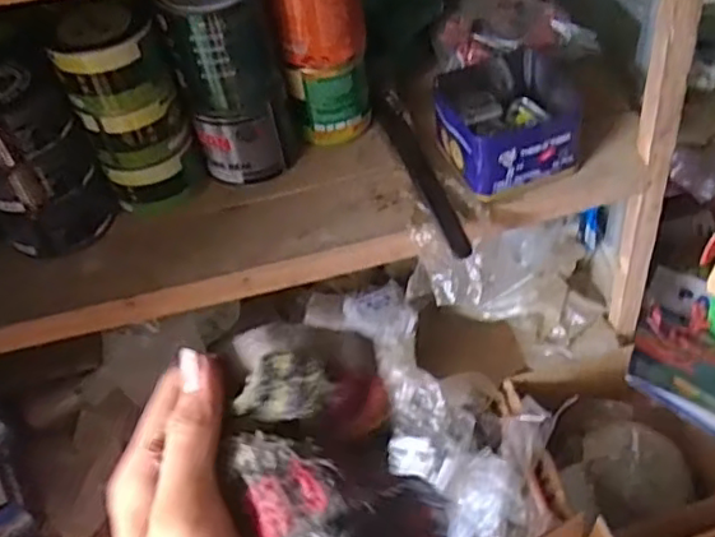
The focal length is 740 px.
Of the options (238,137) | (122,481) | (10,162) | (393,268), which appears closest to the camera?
(122,481)

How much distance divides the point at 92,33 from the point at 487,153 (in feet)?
1.322

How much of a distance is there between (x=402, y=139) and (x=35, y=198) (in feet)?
1.318

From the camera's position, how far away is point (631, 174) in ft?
2.674

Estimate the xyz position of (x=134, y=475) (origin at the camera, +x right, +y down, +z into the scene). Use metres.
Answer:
(-0.092, 0.086, 0.320)

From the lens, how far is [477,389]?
1.014 m

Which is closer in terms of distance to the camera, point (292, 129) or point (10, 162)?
point (10, 162)

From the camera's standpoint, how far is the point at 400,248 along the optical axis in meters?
0.798

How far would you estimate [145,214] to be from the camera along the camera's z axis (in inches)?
34.06

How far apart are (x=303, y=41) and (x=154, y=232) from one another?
0.271 metres

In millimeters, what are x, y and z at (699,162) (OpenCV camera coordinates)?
(476, -148, 985)

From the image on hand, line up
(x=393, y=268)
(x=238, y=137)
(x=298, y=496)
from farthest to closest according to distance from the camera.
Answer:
(x=393, y=268) > (x=238, y=137) > (x=298, y=496)

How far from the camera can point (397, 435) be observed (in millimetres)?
980

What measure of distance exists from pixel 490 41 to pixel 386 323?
40.4cm

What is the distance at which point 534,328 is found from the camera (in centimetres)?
108.7

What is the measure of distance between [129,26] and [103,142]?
0.452ft

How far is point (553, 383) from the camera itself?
104.4 cm

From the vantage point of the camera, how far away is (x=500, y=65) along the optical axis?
88.3 centimetres

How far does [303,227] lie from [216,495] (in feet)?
1.724

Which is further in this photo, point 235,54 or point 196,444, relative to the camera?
point 235,54

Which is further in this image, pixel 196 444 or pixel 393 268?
pixel 393 268

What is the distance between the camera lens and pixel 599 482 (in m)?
1.009

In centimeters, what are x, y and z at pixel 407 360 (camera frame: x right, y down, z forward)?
(6.8, 12.4, 100.0)
